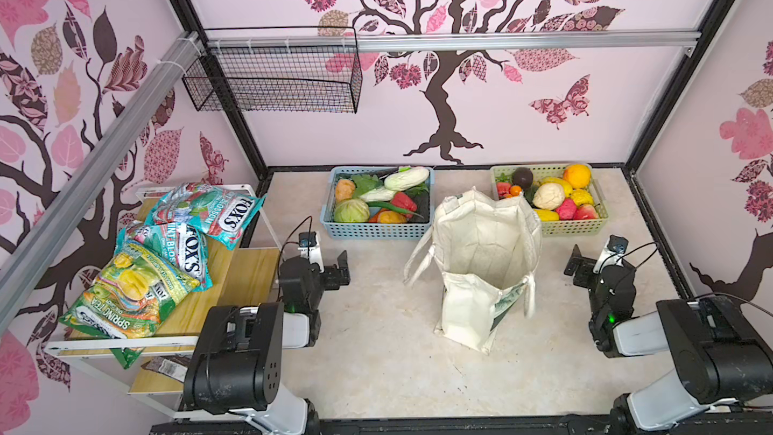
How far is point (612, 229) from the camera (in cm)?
108.7
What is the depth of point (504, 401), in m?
0.815
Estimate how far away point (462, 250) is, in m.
0.993
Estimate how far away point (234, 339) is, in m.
0.524
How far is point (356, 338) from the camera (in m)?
0.906
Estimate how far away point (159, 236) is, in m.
0.594
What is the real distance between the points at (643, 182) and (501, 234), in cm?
59.2
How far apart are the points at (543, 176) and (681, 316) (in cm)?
68.6
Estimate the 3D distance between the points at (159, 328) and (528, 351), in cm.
70.3
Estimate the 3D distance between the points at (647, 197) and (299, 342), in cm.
108.6
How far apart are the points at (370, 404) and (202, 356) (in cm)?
43.5
